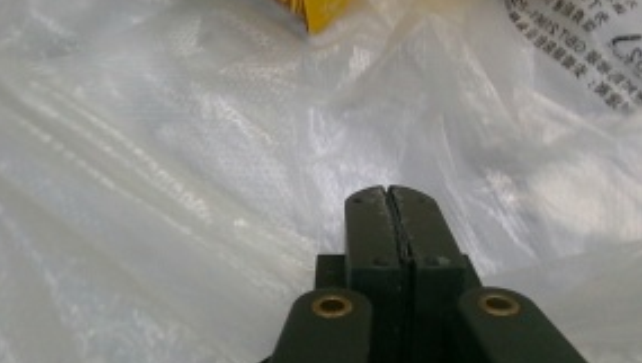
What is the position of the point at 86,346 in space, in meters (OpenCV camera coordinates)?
(-0.046, 0.033, 0.098)

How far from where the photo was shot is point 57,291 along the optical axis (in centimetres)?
11.3

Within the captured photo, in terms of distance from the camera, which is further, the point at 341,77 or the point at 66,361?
the point at 341,77

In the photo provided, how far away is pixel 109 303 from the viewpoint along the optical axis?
99 millimetres

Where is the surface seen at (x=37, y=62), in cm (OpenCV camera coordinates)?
(-8.6, -3.6, 15.8)

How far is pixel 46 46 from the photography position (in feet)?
0.526

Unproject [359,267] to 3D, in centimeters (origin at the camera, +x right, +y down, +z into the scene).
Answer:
(0.6, 1.4, 7.8)

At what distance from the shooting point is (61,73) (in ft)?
0.504

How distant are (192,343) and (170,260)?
0.020 meters

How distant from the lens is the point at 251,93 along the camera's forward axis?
0.446 ft

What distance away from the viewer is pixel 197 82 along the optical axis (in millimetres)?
147

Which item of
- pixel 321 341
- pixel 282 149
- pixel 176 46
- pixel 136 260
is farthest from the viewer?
pixel 176 46

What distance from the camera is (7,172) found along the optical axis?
0.121 m

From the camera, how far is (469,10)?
142mm

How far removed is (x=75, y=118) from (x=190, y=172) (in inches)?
1.77

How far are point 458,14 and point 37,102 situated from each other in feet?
0.405

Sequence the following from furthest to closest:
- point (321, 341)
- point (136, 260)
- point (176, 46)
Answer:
point (176, 46) → point (136, 260) → point (321, 341)

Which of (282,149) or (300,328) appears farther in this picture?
(282,149)

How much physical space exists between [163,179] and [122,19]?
67mm

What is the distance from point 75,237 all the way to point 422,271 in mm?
76

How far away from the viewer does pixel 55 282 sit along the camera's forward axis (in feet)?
0.376

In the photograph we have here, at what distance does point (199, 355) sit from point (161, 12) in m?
0.110

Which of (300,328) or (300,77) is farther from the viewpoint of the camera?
(300,77)
